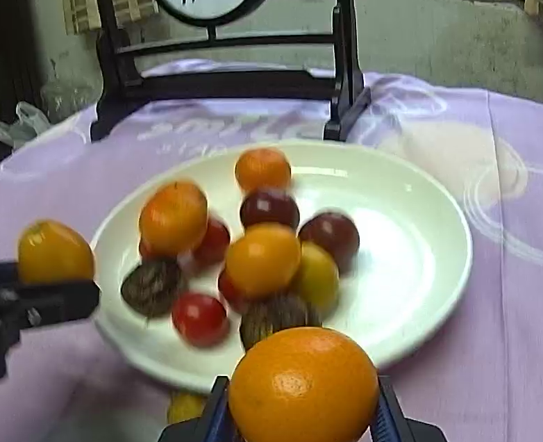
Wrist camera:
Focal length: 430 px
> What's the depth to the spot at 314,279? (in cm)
22.9
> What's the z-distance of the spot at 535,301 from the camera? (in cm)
23.0
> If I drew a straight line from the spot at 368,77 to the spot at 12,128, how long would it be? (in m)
1.179
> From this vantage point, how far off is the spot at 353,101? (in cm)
48.2
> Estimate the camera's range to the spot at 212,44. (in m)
0.508
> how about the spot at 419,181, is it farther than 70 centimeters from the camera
No.
